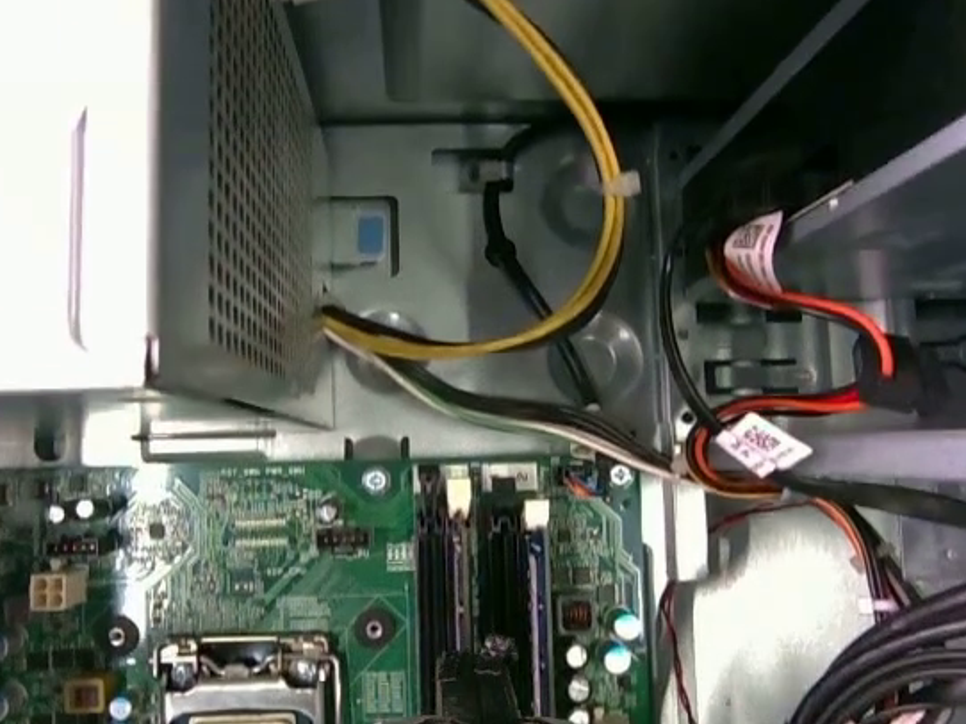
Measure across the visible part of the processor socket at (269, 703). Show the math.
Physical size: about 5.0 cm
Endpoints: (163, 714), (341, 697)
Apparent size = sqrt((341 - 163)^2 + (714 - 697)^2) = 179 px
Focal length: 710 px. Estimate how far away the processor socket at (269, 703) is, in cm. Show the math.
Distance = focal length * physical size / apparent size = 710 * 5.0 / 179 = 19.8 cm
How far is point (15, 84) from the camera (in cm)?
7.0
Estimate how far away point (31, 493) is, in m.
0.206
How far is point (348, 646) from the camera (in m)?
0.206
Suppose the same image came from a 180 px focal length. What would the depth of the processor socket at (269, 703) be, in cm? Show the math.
Distance = focal length * physical size / apparent size = 180 * 5.0 / 179 = 5.0 cm
